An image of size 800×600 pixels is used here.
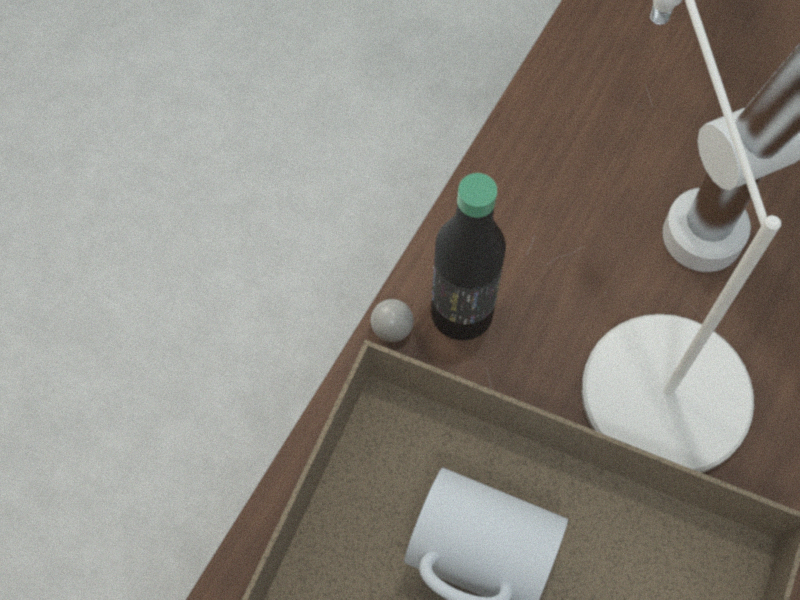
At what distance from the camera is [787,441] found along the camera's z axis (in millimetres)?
1053

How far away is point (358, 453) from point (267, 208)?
3.823ft

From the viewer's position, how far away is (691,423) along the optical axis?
3.430 feet

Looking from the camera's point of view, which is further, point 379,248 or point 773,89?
point 379,248

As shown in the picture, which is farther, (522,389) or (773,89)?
(522,389)

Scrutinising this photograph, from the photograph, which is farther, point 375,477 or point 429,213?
point 429,213

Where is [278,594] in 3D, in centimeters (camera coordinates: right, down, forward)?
(-10.4, 25.2, 99.1)

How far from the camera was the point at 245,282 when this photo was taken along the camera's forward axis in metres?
2.08

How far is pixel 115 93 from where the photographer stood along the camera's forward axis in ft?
7.39

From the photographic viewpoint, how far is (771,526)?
993 mm

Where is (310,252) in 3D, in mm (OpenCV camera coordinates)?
(-163, -87, 2110)

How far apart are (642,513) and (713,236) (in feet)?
0.89

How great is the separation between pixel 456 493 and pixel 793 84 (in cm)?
41.0

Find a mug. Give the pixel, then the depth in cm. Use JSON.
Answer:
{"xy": [483, 541], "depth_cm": 92.7}

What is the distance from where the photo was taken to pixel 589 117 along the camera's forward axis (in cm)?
119.9

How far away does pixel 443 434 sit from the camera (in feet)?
3.45

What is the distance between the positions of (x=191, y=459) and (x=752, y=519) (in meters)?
1.16

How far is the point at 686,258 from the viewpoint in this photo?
1.11 m
